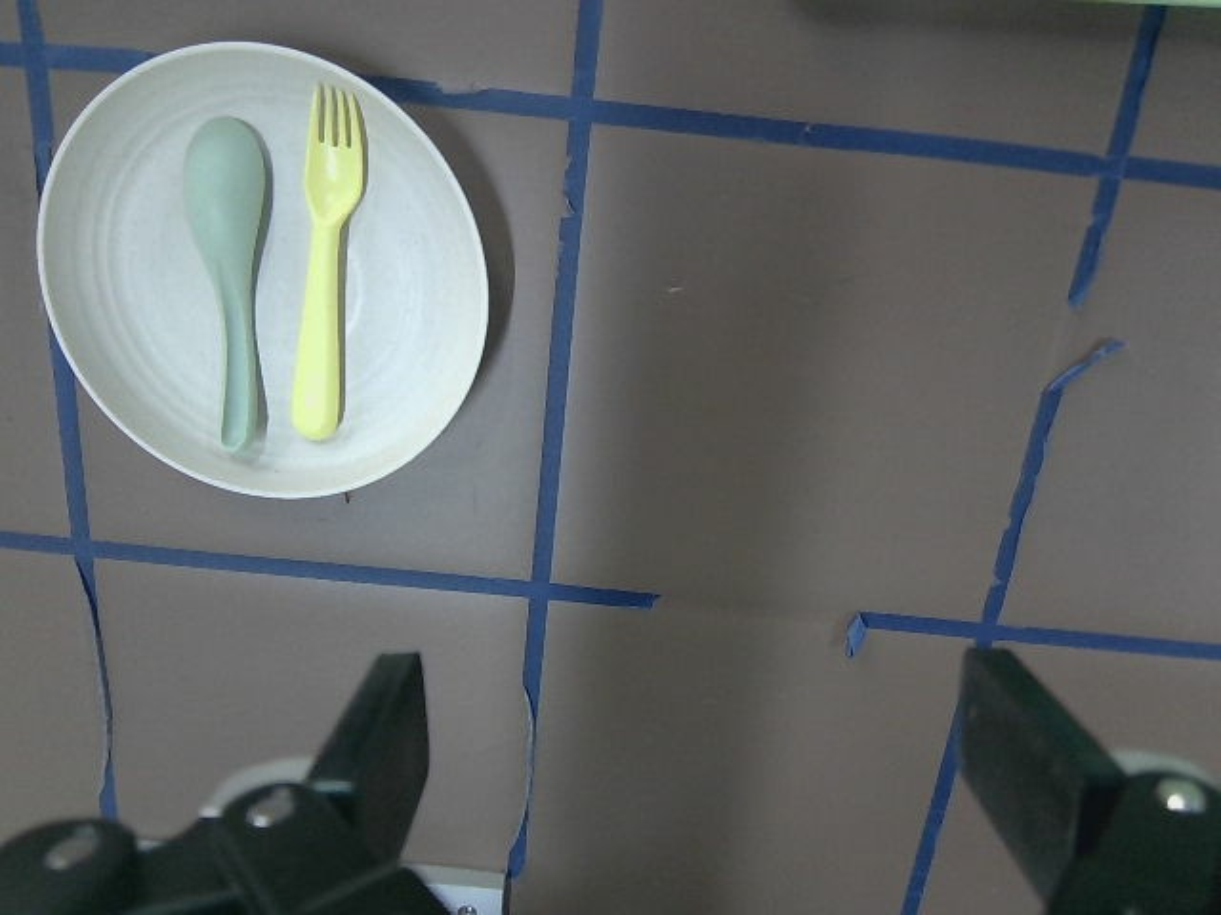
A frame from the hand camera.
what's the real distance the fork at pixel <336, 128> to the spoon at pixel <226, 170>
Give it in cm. About 5.7 centimeters apart.
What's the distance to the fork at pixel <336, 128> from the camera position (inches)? 15.3 inches, roughly.
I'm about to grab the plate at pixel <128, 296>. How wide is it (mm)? It measures about 202 millimeters.
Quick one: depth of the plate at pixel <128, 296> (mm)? 424 millimeters, roughly.
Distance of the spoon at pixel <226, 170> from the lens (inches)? Somewhere near 15.7 inches.
